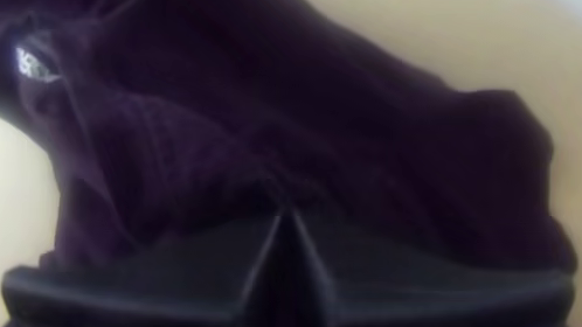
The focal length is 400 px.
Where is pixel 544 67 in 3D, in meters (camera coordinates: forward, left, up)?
(0.290, -0.220, 0.076)

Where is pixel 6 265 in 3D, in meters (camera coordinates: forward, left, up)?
(0.190, 0.168, -0.067)

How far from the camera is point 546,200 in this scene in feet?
0.73

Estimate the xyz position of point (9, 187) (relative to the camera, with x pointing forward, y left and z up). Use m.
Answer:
(0.209, 0.177, -0.021)

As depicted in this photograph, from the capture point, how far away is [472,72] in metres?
0.28

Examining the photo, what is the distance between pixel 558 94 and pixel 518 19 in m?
0.08

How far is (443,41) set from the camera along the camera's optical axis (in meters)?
0.29

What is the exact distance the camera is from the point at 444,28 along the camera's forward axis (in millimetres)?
295

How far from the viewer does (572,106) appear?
0.28m

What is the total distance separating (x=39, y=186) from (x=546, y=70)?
394mm

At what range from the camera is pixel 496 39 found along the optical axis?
29.7 cm

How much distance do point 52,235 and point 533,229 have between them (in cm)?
28.5

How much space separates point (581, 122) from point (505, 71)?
0.272ft

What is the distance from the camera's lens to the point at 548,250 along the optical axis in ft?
0.68

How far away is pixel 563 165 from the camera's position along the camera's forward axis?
9.93 inches

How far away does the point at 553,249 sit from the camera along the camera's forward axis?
0.21 m

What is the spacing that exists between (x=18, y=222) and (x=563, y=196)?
362 millimetres

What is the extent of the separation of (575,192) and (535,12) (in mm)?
188
